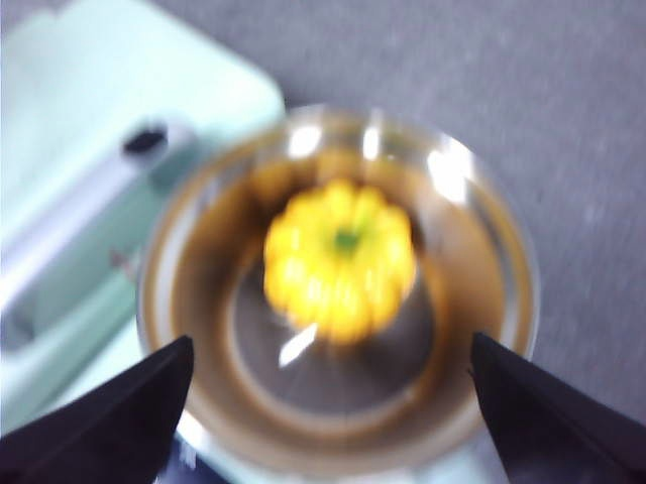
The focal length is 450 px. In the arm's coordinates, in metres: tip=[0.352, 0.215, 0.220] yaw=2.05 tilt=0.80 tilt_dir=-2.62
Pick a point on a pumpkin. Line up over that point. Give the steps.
Pumpkin: pixel (338, 257)
Spot straight below the gripper: (338, 397)
Gap right in the image ≈ 0.000 m
Gap up in the image ≈ 0.060 m
Image right, in the arm's axes = (cos(yaw), sin(yaw)) = (cos(2.05), sin(2.05)) = (-0.461, 0.887)
Image up, in the arm's axes = (-sin(yaw), cos(yaw)) = (-0.887, -0.461)
Move = gap right × image right + gap up × image up = 0.000 × (-0.461, 0.887) + 0.060 × (-0.887, -0.461) = (-0.053, -0.028) m
New position = tip + move = (0.352, 0.215) + (-0.053, -0.028) = (0.299, 0.187) m
Distance to move = √((-0.053)² + (-0.028)²) = 0.060 m
Already lined up (within 0.02 m)? 0.060 ≥ 0.02, so no
